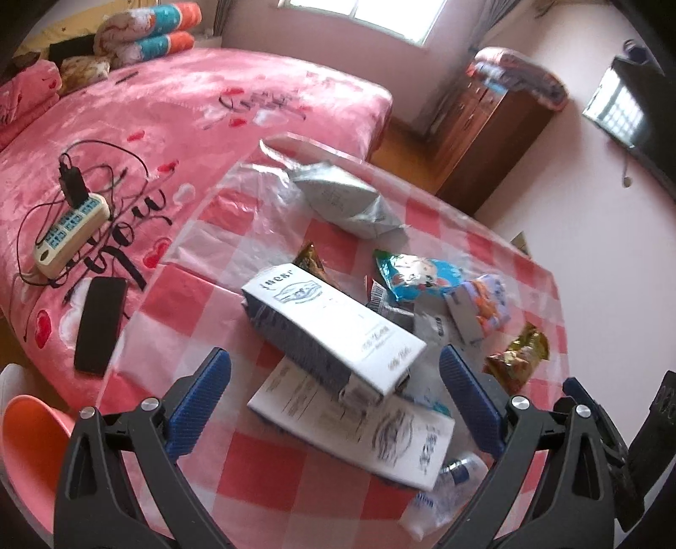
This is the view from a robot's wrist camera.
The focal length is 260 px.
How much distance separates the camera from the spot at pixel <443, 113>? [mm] approx. 1765 millimetres
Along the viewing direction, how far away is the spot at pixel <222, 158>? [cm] approx. 44.1 centimetres
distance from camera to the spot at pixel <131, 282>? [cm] approx. 26.9 centimetres
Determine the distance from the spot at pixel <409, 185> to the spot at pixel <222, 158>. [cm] approx. 35.5 centimetres
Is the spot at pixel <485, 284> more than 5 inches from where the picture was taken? yes
